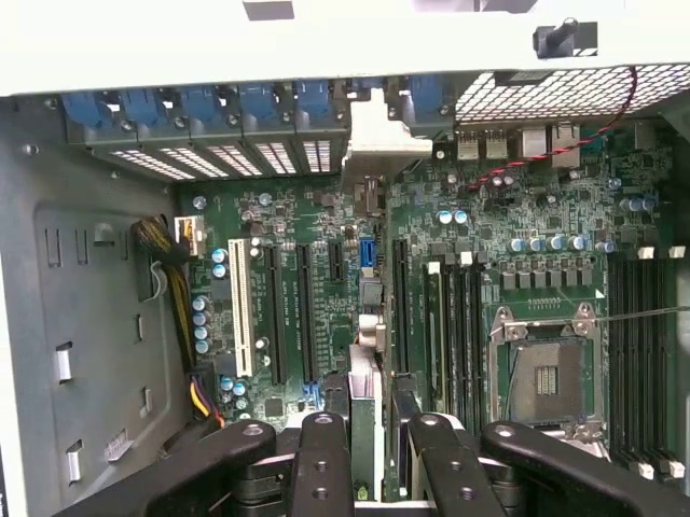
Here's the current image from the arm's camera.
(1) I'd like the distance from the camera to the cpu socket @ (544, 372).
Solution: around 280 millimetres
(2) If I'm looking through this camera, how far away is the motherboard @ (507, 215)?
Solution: around 276 millimetres
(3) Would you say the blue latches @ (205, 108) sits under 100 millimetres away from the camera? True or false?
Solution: false
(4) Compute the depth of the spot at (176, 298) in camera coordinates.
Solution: around 257 millimetres
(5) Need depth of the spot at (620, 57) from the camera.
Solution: around 125 millimetres
